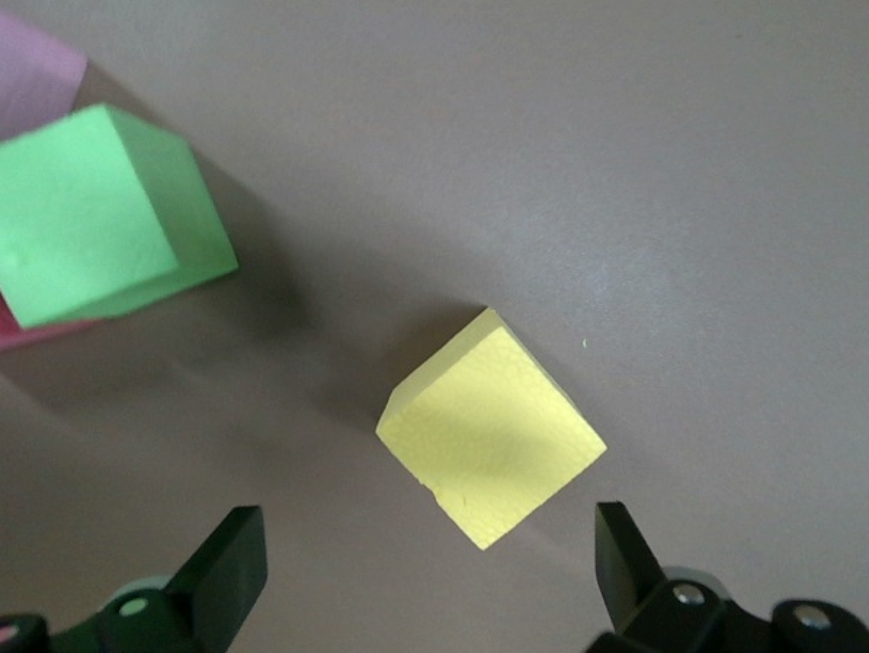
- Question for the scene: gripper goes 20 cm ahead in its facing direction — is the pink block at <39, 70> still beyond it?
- No
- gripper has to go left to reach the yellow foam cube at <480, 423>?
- No
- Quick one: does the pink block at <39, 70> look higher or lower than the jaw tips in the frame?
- Higher
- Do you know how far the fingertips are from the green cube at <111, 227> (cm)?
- 14 cm
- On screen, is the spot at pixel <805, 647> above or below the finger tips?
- Below
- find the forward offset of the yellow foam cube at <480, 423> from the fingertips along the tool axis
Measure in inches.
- 1 in
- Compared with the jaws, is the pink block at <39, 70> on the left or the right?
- Left
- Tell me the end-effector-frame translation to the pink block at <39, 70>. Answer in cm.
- Left 17 cm, up 15 cm, forward 9 cm
